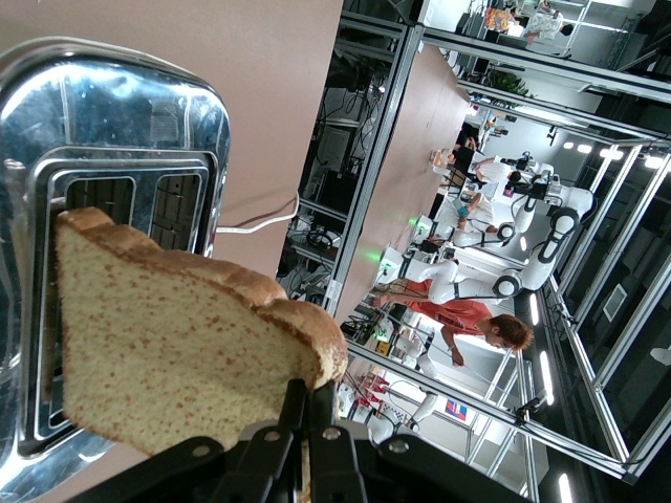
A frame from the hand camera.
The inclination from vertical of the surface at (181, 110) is 82°.
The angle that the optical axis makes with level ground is 16°.
